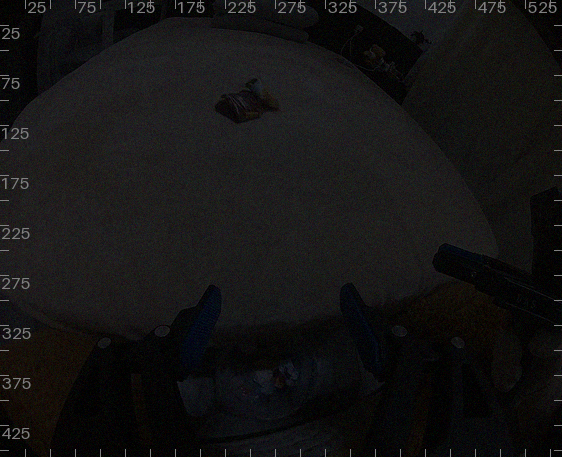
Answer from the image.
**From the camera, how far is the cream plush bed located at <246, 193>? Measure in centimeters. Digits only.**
22

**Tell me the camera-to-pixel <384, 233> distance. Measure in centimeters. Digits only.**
27

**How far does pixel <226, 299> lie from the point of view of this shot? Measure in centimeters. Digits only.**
17

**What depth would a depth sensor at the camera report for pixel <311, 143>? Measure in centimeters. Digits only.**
29

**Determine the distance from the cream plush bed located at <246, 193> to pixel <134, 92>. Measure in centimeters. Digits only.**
27

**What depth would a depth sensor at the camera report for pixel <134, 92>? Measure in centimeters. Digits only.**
23

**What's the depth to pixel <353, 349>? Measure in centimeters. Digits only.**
66

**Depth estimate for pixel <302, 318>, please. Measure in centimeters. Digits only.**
20

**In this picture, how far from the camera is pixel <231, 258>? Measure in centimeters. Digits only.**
19

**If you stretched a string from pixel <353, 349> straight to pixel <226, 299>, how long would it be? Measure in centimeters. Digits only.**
67

